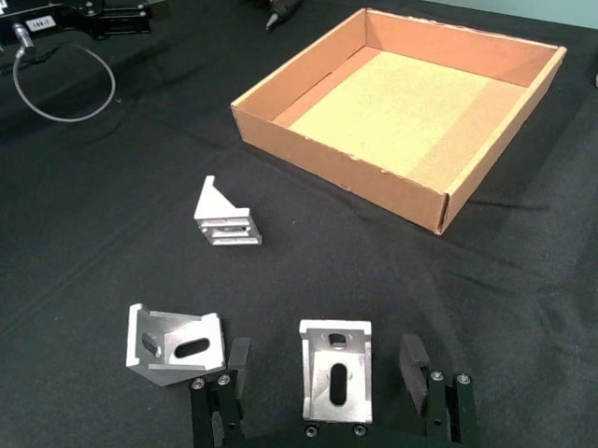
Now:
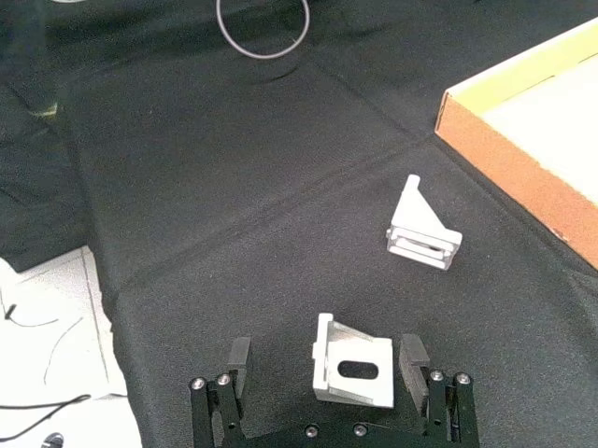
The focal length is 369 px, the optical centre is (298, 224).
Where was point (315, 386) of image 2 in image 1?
[128, 365]
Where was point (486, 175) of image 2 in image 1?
[286, 160]
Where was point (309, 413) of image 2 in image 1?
[158, 402]
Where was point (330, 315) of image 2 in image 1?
[139, 305]
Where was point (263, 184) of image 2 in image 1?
[99, 226]
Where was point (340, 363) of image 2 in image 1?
[177, 347]
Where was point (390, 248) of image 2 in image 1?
[213, 242]
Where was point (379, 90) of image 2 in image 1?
[195, 120]
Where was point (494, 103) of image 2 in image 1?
[285, 104]
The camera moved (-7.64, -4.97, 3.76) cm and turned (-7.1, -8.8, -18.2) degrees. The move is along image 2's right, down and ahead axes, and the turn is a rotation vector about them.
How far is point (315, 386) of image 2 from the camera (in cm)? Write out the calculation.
In image 1: (128, 365)
Lens distortion: small
Corrected for the turn = (128, 365) rotated by (7.1, 8.8, 18.2) degrees = (171, 263)
Shift in x = 171 - 315 = -144 px
Pixels from centre = 171 - 298 = -127 px
Depth = (focal length * move right - pixels from centre * move ahead) / shift = (369 * (-7.64) - (-127) * 3.76) / (-144) = (-2819.16 - (-477.52)) / (-144) = -2341.64 / (-144) = 16.3 cm
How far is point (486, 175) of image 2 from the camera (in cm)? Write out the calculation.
In image 1: (286, 160)
Lens distortion: small
Corrected for the turn = (286, 160) rotated by (7.1, 8.8, 18.2) degrees = (371, 120)
Shift in x = 371 - 486 = -115 px
Pixels from centre = 371 - 298 = 73 px
Depth = (focal length * move right - pixels from centre * move ahead) / shift = (369 * (-7.64) - 73 * 3.76) / (-115) = (-2819.16 - 274.48) / (-115) = -3093.64 / (-115) = 26.9 cm
